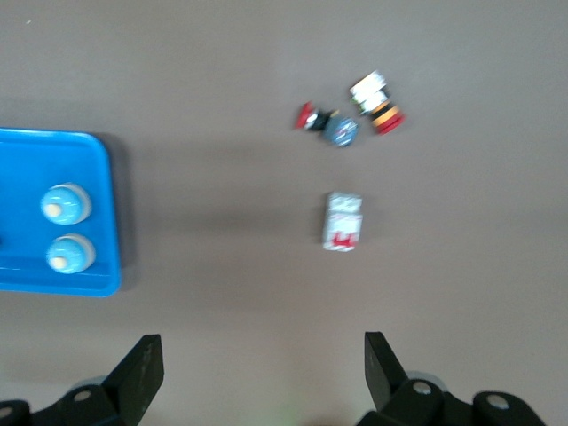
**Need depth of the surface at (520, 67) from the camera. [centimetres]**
Somewhere near 44.8 cm.

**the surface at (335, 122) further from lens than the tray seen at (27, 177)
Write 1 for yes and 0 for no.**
0

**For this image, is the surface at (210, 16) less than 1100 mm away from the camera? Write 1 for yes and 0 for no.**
1

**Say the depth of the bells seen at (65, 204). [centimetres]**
About 50.5 cm.

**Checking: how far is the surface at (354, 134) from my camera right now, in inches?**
It's 18.1 in away.

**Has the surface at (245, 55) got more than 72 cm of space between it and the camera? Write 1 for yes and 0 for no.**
0

